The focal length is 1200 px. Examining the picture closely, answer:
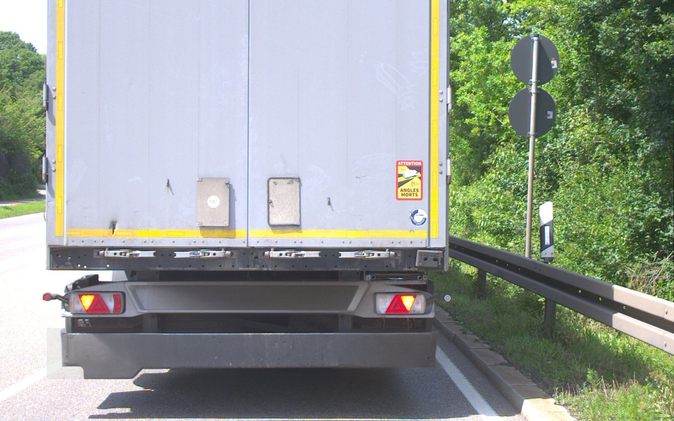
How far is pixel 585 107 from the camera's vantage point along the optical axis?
21716 mm

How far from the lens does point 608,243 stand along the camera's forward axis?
17.3 metres

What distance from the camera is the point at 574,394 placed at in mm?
8334

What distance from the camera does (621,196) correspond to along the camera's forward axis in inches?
695

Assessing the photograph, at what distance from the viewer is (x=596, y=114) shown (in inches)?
820

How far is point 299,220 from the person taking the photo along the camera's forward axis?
784 cm

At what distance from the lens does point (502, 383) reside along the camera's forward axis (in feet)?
30.0

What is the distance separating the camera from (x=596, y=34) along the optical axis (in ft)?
55.3

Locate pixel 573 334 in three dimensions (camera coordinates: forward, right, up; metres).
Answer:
(10.94, 2.17, -1.16)

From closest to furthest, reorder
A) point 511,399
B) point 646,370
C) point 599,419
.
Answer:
1. point 599,419
2. point 511,399
3. point 646,370

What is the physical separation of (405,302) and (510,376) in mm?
1850

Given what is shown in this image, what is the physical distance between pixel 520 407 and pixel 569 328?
2834mm

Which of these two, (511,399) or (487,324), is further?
(487,324)

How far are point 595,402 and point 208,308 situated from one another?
258 cm

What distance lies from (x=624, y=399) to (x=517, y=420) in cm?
75

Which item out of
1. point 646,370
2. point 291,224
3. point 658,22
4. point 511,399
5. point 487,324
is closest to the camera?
point 291,224

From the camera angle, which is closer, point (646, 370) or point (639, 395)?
point (639, 395)

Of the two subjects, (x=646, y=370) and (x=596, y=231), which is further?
(x=596, y=231)

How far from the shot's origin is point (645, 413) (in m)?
7.19

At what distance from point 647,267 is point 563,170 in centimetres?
670

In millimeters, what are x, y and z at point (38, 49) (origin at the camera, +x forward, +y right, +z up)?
(7534, -1854, 974)

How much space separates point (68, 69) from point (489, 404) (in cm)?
371

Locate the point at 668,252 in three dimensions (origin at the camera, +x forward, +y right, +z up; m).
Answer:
(15.70, 4.35, -0.61)
